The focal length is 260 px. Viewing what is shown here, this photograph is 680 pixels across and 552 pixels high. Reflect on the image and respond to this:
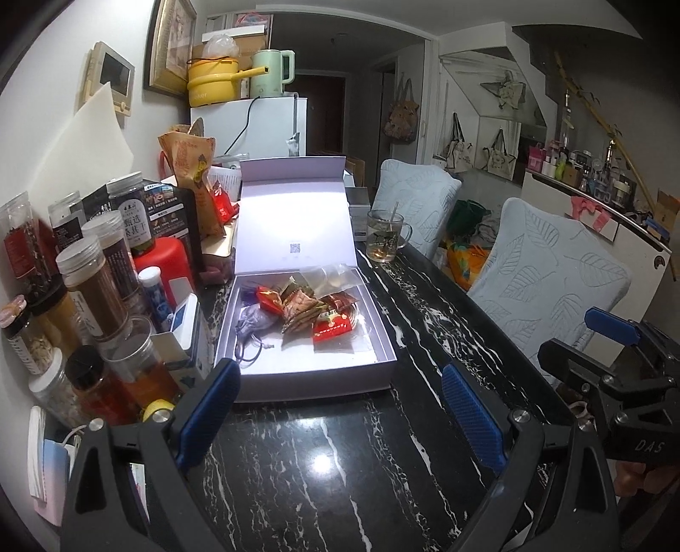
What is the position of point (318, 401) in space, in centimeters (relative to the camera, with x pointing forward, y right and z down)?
(30.6, -2.5, 14.4)

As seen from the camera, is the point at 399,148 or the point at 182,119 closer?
the point at 182,119

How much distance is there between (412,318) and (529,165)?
1.68 meters

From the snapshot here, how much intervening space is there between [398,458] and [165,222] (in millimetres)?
500

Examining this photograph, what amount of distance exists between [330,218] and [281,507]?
473 millimetres

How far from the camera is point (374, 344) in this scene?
1.217 ft

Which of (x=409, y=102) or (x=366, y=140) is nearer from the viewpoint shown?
(x=409, y=102)

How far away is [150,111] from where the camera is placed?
534mm

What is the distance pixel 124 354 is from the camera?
211 millimetres

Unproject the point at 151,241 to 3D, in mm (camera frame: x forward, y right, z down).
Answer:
(303, -271, -67)

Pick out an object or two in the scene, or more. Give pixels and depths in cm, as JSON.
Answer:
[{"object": "open box", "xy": [314, 382], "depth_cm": 29.0}, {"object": "snacks", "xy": [310, 308], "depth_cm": 37.7}, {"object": "table", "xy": [340, 467], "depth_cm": 23.4}]

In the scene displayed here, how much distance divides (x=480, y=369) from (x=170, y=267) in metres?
0.48

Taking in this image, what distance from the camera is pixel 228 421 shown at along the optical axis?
0.881ft

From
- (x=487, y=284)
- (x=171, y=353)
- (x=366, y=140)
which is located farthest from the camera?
(x=366, y=140)

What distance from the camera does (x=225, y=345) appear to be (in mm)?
327

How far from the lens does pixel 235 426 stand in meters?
0.26

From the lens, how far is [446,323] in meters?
0.44

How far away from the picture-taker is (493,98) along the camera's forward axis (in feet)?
5.38
